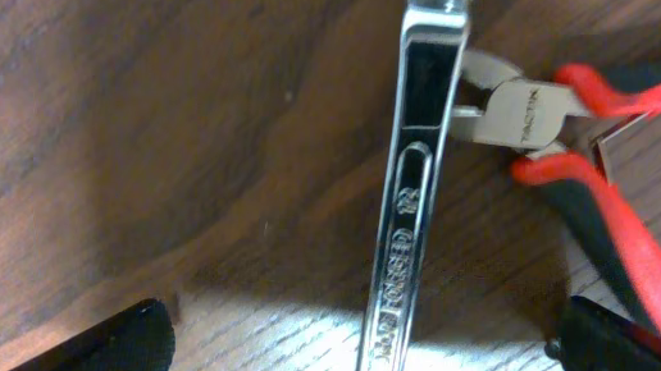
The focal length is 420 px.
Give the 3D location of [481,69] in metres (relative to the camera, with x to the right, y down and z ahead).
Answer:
(0.029, -0.023, 0.079)

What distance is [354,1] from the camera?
8.7 cm

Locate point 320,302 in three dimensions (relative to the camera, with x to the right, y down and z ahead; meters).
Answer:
(-0.002, 0.028, 0.099)

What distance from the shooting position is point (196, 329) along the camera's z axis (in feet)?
0.343

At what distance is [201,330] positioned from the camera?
4.11 inches

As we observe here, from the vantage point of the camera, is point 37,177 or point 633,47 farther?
point 37,177

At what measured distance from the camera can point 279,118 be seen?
9.3 cm

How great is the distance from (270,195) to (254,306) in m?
0.028

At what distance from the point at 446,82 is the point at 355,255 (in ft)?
0.145

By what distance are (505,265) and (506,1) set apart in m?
0.057

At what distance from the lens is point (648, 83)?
7.9 centimetres

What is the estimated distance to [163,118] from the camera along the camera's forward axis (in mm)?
96

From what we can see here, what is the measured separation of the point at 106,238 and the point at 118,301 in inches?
0.63

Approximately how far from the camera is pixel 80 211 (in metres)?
0.103

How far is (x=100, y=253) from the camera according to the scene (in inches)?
4.10

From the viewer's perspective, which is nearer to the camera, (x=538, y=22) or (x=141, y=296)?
(x=538, y=22)

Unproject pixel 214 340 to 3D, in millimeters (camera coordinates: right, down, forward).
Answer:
(-28, 38, 105)

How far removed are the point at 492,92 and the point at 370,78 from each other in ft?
0.084

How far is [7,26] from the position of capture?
9.7cm

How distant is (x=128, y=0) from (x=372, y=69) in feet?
0.181
